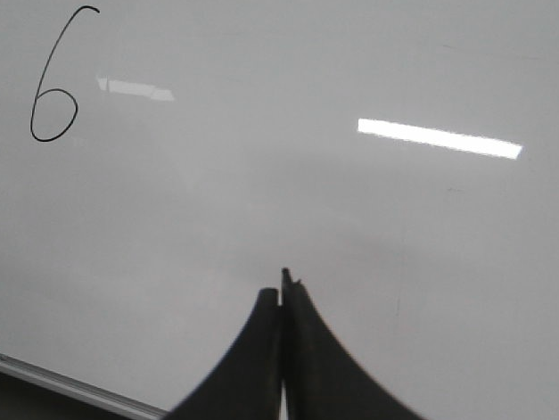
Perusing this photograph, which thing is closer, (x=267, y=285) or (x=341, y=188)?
(x=341, y=188)

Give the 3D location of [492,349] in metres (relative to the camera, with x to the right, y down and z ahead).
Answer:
(0.158, 0.103, 0.332)

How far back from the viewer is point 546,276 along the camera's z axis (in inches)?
12.42

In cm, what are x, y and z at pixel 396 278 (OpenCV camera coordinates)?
(9.0, 5.3, 34.2)

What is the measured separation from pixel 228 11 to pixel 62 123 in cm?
18.3

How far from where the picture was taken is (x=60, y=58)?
1.285ft

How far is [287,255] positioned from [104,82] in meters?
0.220

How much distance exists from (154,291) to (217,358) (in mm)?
83

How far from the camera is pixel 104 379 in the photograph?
1.404 feet

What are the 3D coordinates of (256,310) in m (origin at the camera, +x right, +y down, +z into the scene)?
(-0.005, 0.023, 0.099)

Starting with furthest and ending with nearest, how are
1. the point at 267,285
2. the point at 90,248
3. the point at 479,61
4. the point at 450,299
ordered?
1. the point at 90,248
2. the point at 267,285
3. the point at 450,299
4. the point at 479,61

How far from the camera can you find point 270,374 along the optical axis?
76 mm

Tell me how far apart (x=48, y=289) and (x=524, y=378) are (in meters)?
0.419

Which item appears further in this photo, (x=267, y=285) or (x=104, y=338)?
(x=104, y=338)

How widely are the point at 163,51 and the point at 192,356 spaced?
0.876ft

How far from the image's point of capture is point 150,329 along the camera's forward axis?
40.6 cm

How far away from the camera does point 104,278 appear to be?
16.16 inches

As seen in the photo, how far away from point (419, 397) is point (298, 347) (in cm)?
31.2

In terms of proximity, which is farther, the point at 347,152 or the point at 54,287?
the point at 54,287

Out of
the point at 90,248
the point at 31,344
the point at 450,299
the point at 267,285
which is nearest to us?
the point at 450,299

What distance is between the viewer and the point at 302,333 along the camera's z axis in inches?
3.47

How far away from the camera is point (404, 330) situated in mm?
346

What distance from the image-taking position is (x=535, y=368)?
1.070 ft
